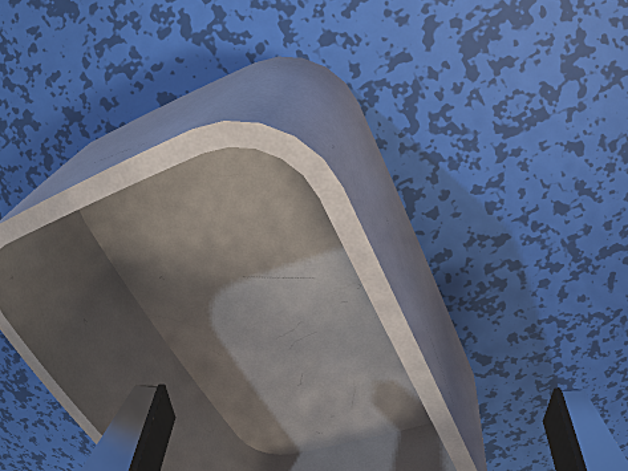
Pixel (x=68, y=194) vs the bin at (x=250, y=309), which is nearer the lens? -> pixel (x=68, y=194)
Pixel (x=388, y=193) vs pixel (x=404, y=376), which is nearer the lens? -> pixel (x=388, y=193)
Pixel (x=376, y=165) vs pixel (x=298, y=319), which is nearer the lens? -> pixel (x=376, y=165)
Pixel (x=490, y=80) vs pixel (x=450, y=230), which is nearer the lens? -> pixel (x=490, y=80)
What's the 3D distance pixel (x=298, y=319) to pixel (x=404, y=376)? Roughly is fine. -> 0.05 metres
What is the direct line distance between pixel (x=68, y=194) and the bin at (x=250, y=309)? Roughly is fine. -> 0.09 metres
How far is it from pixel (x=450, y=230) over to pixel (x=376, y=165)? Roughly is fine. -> 0.04 metres
